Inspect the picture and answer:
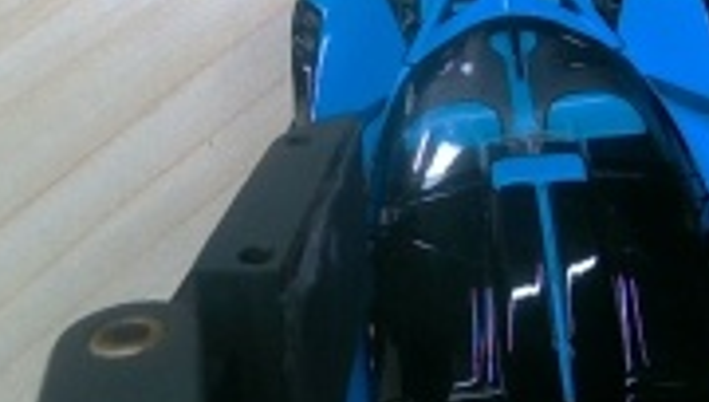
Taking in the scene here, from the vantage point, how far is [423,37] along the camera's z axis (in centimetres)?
11.4

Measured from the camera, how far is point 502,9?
0.114 metres

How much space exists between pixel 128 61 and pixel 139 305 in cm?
9.4

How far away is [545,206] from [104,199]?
0.086 metres

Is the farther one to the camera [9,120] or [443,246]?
[9,120]

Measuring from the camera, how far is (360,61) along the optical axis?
0.360 ft

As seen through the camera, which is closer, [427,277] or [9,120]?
[427,277]

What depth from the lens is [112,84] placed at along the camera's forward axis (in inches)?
6.20

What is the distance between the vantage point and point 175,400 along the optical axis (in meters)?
0.063

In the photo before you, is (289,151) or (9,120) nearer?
(289,151)

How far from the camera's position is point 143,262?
14.2cm

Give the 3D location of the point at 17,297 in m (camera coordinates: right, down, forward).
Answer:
(-0.051, 0.015, 0.142)

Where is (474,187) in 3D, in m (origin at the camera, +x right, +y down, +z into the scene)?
(0.013, -0.002, 0.090)

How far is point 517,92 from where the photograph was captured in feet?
0.335

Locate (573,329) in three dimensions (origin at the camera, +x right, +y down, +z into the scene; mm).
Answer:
(21, 12, 81)

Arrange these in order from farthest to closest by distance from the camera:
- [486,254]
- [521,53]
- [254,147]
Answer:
1. [254,147]
2. [521,53]
3. [486,254]

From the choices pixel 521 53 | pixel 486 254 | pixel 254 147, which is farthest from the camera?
pixel 254 147

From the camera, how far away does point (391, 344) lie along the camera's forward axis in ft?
0.286

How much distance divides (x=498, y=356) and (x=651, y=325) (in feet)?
0.050

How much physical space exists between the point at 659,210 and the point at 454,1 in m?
0.046

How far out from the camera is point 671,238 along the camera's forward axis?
8.7cm

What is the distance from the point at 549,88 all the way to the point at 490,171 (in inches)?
0.74
